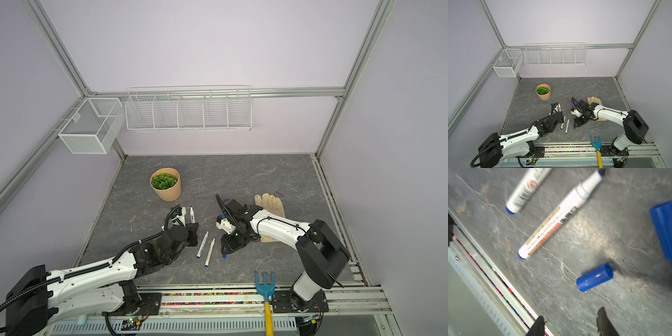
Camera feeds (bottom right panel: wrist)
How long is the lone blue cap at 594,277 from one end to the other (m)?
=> Roughly 0.036 meters
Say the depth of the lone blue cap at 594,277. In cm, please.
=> Roughly 12.1 centimeters
